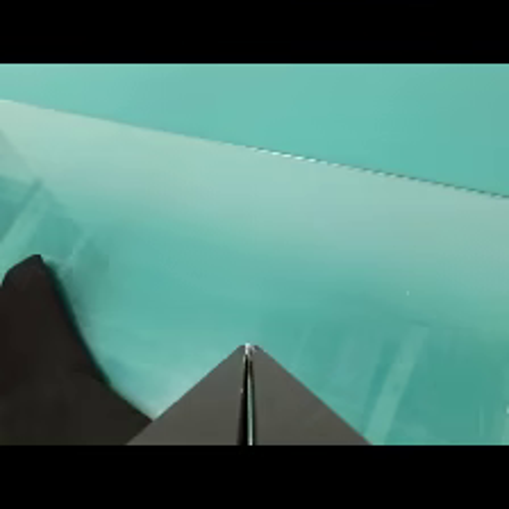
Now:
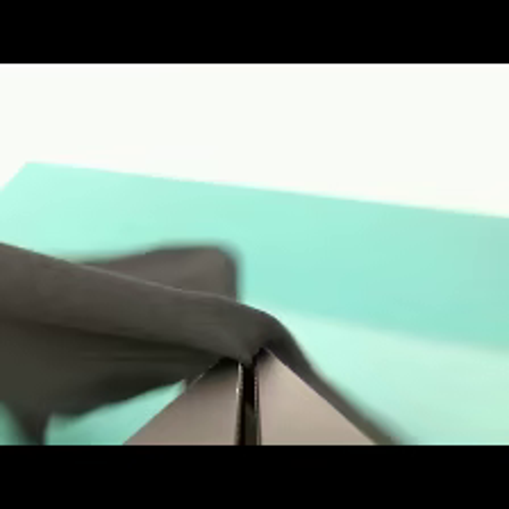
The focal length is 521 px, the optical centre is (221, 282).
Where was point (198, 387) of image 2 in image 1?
on the gripper
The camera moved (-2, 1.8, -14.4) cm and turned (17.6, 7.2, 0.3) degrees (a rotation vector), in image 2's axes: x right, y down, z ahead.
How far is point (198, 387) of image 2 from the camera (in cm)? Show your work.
Same point in image 1: it moves with the camera, so can't triangulate
Depth: about 13.2 cm
